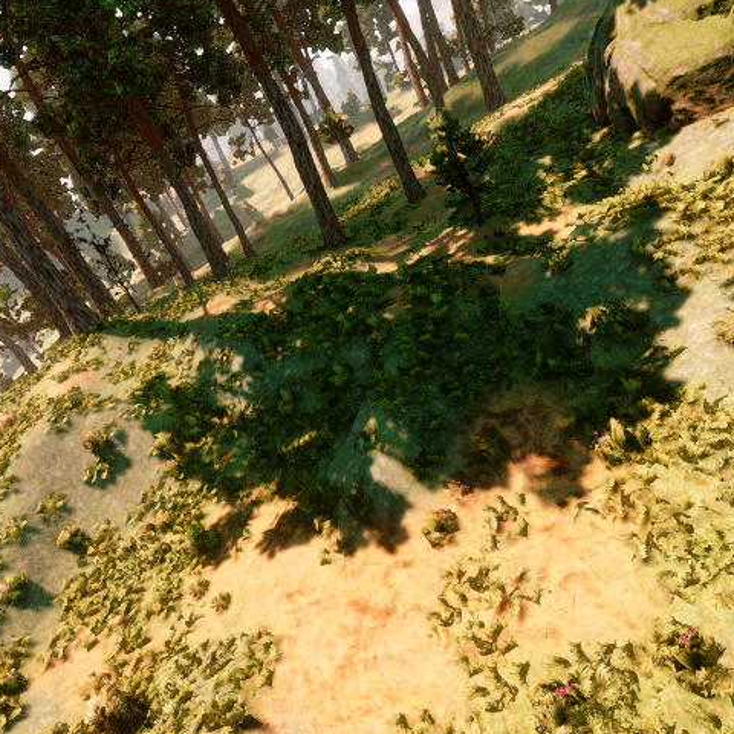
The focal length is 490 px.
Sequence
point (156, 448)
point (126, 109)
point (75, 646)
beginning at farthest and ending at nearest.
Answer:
point (126, 109) → point (156, 448) → point (75, 646)

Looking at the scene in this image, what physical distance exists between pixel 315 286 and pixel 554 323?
279 inches

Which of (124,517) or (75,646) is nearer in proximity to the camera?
(75,646)

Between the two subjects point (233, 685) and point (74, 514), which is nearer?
point (233, 685)

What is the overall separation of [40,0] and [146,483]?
2613 cm

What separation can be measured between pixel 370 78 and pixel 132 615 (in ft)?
65.8

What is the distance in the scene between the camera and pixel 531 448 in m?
8.43

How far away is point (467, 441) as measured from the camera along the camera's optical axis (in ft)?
29.7

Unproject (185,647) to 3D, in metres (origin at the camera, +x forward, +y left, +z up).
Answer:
(8.67, 3.21, -4.88)

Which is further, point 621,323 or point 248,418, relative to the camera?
point 248,418

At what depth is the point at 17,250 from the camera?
1527cm

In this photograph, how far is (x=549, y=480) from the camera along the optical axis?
786 centimetres

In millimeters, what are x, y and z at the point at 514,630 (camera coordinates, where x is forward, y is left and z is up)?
(6349, -1737, -3154)

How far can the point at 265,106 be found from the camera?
63853 millimetres

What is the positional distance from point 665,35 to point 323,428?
12274 millimetres

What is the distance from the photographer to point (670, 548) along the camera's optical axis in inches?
245

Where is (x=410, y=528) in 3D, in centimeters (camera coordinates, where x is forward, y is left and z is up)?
(825, -66, -258)

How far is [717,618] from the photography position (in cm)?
547

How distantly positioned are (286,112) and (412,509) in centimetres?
1646

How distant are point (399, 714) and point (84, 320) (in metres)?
16.0

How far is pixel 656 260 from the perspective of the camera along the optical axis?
893cm

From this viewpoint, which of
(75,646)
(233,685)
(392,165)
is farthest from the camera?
(392,165)

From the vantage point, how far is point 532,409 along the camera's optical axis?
9019mm
